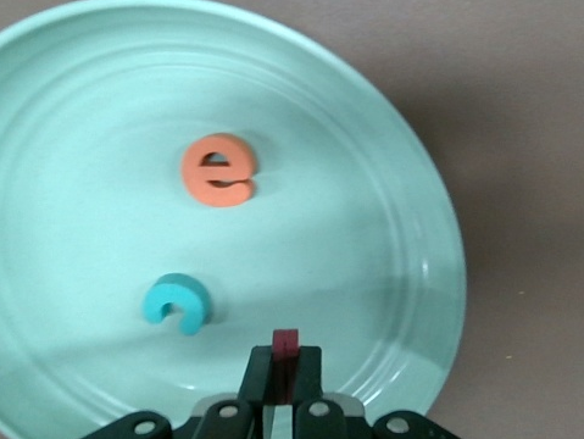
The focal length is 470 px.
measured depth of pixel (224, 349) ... 20 cm
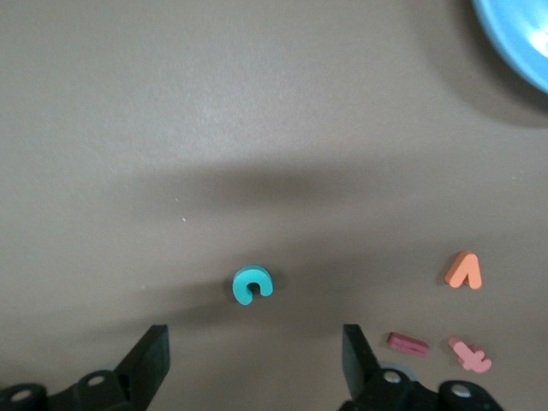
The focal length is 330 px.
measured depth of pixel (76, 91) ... 19 cm
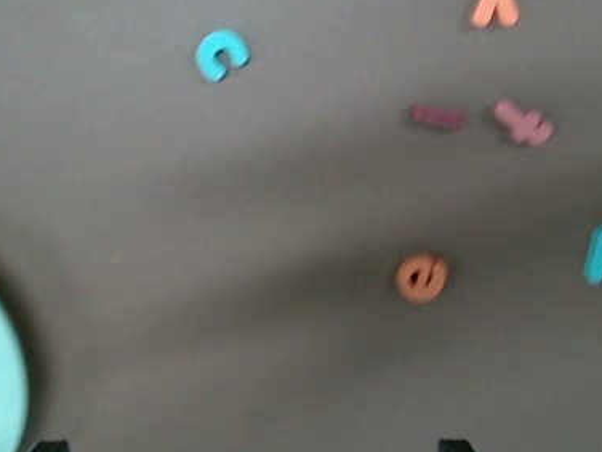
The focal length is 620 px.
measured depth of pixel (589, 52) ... 33 cm
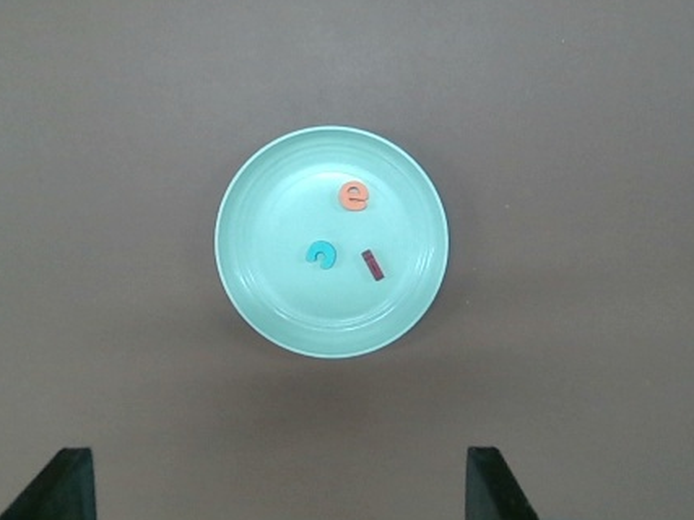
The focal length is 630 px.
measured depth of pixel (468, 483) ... 15 cm
